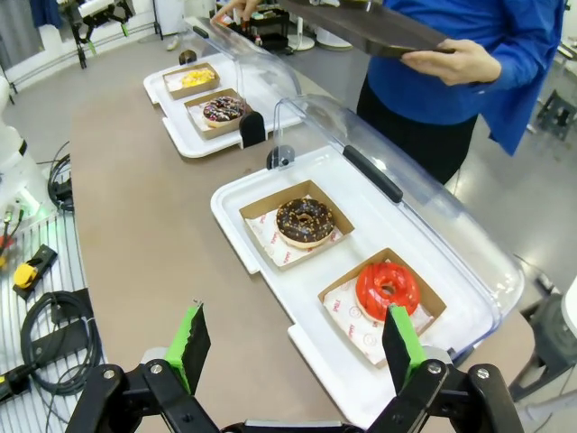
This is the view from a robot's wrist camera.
how much behind the red donut @ (388,291) is the point at (316,184)
Measure in m. Leave out the unit. 0.116
Okay, the point at (344,110) versus the point at (388,182): which one's closer to the camera? point at (388,182)
Which one is farther, camera-wise: the chocolate donut @ (306,222) or the point at (375,93)? point at (375,93)
which is nearer, the point at (174,208) or the point at (105,67) point at (174,208)
What's the range from the camera to the point at (284,40)? Measure in m. Leave out the unit. 2.934
Taking depth into account, what's the distance between the chocolate donut @ (306,222) and the red donut @ (388,291)? Measure in m. Leave out the unit. 0.165
